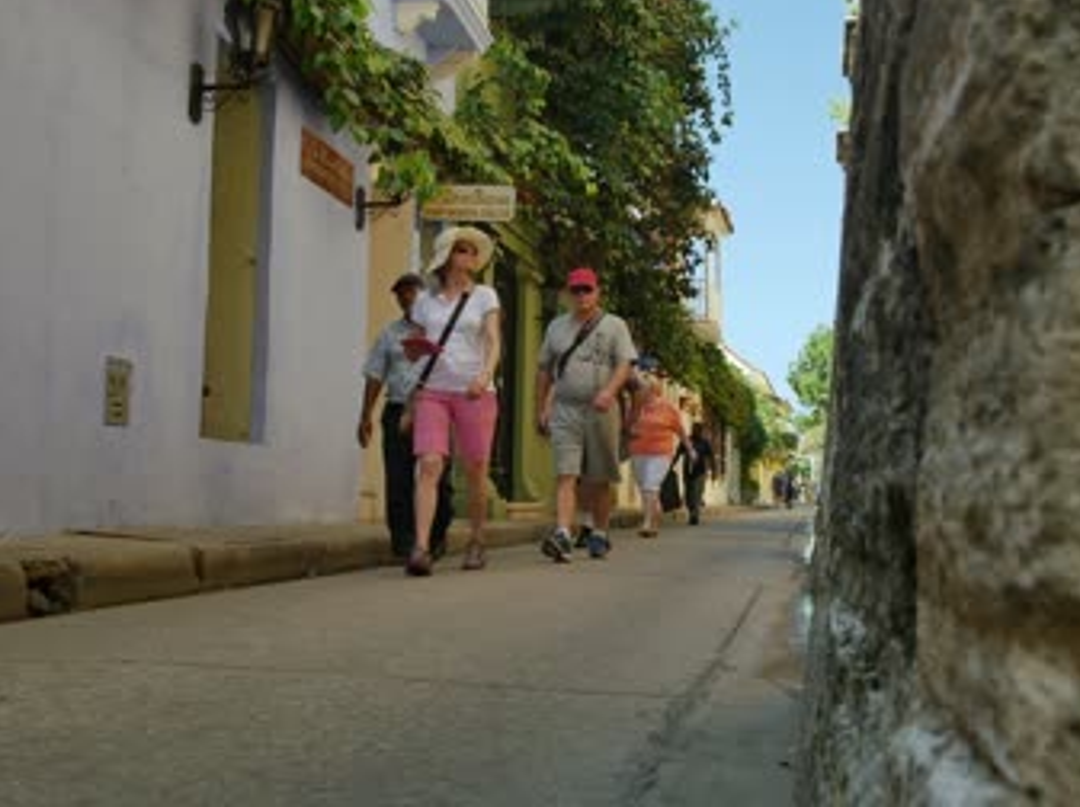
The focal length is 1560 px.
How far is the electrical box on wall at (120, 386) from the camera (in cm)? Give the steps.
Edges: (119, 356), (116, 426)
Real size ≈ 36.4 cm
Size in pixels = √((119 - 116)² + (426 - 356)²) = 70 px
Distance = focal length × real size / size in pixels = 1560 × 36.4 / 70 = 811.2 cm
